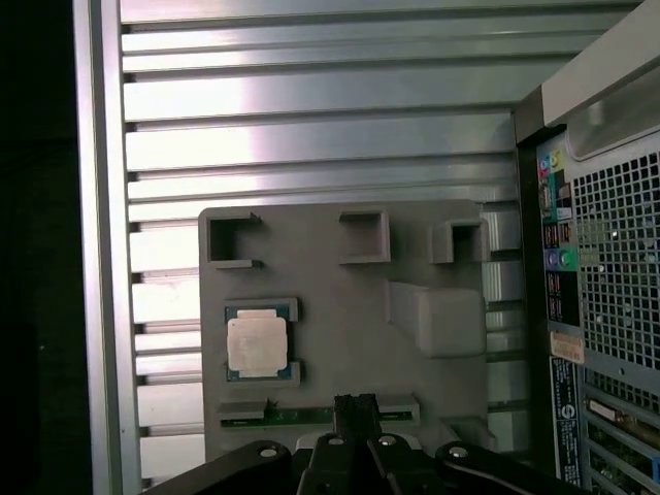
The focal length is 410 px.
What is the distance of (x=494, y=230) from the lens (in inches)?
12.79

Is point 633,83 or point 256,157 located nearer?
point 633,83

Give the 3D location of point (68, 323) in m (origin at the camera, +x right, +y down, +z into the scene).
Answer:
(-0.733, 0.198, 1.141)

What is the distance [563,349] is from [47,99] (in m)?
1.361

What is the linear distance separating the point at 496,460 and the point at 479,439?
0.700ft

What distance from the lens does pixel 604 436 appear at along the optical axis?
27.5 cm

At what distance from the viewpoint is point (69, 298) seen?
3.747 feet

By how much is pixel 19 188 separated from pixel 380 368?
4.122 ft

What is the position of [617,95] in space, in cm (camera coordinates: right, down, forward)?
(17.1, -9.3, 23.9)

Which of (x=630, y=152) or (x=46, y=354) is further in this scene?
(x=46, y=354)

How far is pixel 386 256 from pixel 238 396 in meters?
0.154

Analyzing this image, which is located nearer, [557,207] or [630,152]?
[630,152]

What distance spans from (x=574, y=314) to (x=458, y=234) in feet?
0.306

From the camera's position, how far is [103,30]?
32.4 cm

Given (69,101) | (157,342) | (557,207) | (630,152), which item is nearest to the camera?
(630,152)

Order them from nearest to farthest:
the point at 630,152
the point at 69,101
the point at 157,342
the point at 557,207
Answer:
the point at 630,152 < the point at 557,207 < the point at 157,342 < the point at 69,101

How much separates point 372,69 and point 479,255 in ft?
0.555

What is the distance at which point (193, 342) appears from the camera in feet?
1.043

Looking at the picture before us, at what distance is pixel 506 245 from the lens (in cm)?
32.4

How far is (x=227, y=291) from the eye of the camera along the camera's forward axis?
0.313 m

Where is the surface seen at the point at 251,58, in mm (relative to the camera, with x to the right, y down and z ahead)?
(-62, -156, 325)

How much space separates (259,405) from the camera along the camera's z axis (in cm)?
29.7

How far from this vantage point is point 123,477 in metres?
0.314
